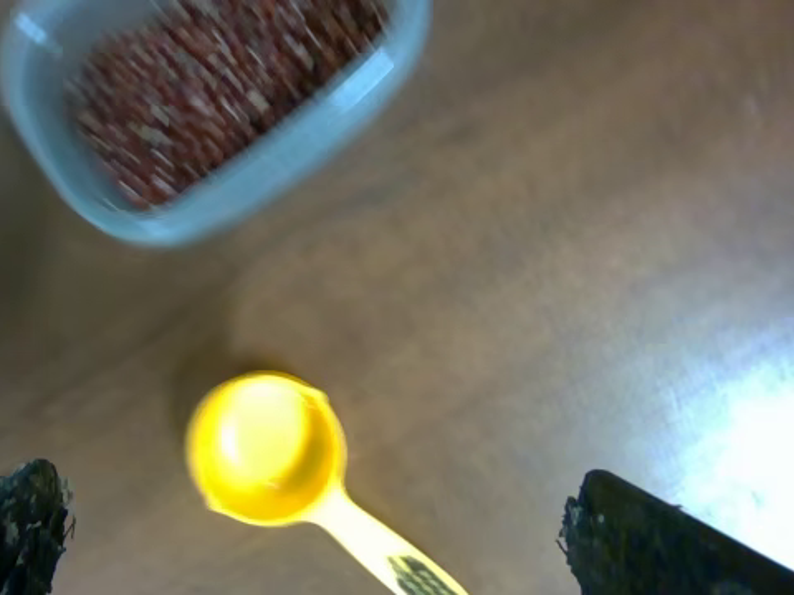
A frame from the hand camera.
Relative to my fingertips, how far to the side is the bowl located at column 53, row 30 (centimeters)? 11.0 cm to the left
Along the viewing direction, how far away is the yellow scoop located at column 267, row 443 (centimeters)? About 24.5 cm
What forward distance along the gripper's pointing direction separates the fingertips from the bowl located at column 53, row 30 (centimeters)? About 16.9 cm
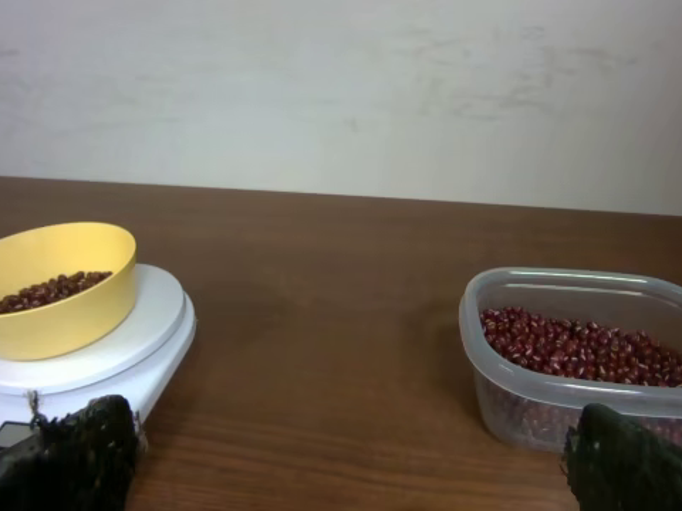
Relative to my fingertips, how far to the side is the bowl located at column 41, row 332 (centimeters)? 19.1 cm to the left
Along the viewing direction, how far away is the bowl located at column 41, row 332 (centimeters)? About 27.4 cm
